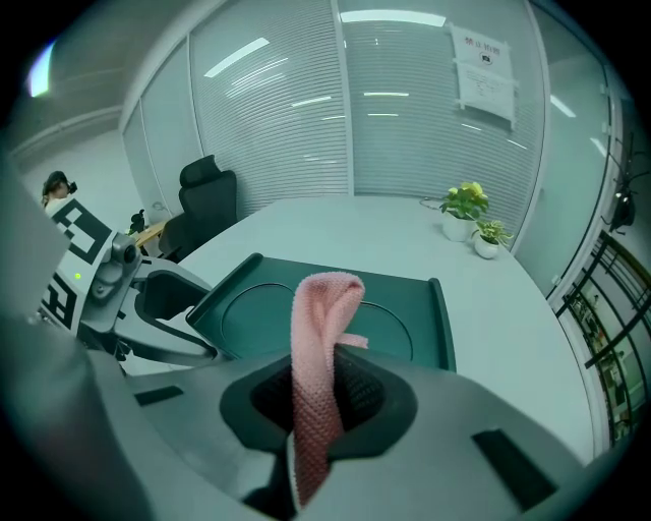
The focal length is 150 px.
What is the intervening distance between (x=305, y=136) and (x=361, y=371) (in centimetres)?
93.2

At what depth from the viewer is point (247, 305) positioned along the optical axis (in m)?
0.151

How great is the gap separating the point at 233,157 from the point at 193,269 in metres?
0.886

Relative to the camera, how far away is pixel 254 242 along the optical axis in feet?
1.395

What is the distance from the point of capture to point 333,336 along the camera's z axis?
92mm

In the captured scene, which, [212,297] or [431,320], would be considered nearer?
[431,320]

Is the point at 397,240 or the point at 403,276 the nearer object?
the point at 403,276

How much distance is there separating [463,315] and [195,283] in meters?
0.366

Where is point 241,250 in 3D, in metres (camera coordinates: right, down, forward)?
(-0.233, -0.039, 0.396)

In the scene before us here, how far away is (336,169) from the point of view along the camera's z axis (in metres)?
0.727

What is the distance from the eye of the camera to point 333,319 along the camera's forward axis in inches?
3.80

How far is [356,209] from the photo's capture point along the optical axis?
583mm

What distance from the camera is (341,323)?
97 millimetres

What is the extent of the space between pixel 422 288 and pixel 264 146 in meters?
1.022

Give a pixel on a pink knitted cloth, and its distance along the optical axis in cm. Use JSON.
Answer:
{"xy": [317, 356], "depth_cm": 7.5}

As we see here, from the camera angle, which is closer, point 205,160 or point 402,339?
point 402,339

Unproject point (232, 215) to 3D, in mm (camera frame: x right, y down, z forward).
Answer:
(-639, -342, 940)

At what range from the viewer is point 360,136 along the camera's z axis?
603mm
